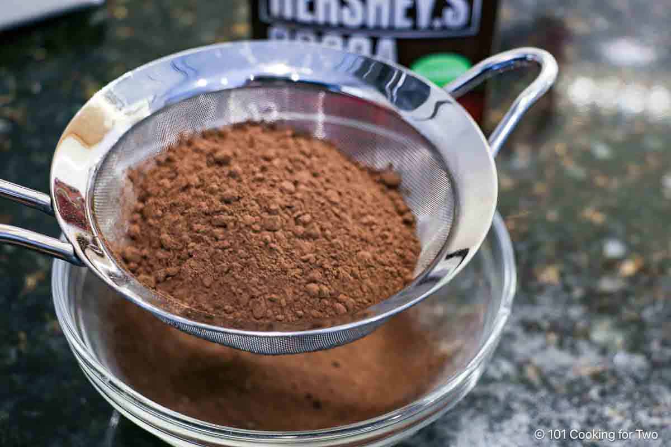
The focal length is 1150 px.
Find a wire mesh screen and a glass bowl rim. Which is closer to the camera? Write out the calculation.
Wire mesh screen: pixel (301, 114), depth ≈ 43.0 cm
Glass bowl rim: pixel (299, 436), depth ≈ 34.0 cm
Compare the depths: 34.0 < 43.0
Closer to the camera: glass bowl rim
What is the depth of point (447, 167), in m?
0.392
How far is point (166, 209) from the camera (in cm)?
38.0
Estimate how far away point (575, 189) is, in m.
0.477
